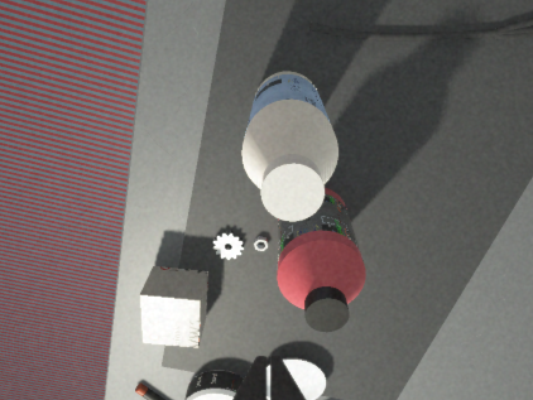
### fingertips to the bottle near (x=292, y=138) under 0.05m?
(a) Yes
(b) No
b

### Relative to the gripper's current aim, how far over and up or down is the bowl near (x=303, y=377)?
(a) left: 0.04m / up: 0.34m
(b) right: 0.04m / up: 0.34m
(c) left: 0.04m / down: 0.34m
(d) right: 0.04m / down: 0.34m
d

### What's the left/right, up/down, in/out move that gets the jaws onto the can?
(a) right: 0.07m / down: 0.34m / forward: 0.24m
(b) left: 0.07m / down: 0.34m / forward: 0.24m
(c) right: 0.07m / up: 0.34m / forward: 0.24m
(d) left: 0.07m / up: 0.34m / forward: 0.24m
b

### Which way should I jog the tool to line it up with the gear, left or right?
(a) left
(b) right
a

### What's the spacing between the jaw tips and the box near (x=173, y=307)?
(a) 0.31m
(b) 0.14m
a

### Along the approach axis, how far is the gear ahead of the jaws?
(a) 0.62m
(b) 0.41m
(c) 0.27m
c

